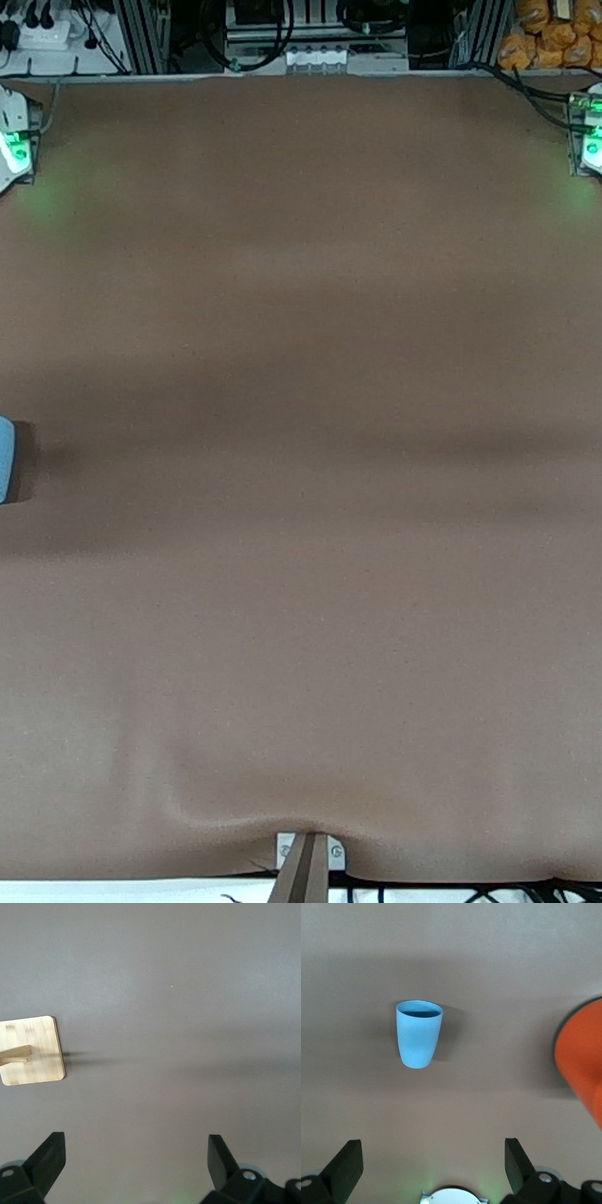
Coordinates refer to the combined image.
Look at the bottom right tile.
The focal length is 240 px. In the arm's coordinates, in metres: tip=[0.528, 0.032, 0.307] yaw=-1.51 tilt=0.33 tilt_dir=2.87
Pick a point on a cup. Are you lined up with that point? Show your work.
Cup: pixel (418, 1035)
Spot straight below the gripper: (459, 1018)
Gap right in the picture: about -0.063 m
Gap up in the picture: about -0.011 m
Picture right, in the arm's axes = (cos(yaw), sin(yaw)) = (cos(-1.51), sin(-1.51)) = (0.061, -0.998)
Picture up, in the arm's axes = (-sin(yaw), cos(yaw)) = (0.998, 0.061)
Move = gap right * picture right + gap up * picture up = -0.063 * (0.061, -0.998) + (-0.011) * (0.998, 0.061) = (-0.015, 0.062) m
Goal = tip + move = (0.528, 0.032) + (-0.015, 0.062) = (0.513, 0.094) m
Distance to move = sqrt((-0.015)^2 + 0.062^2) = 0.064 m
Lined up (within 0.02 m)? 0.064 >= 0.02, so no
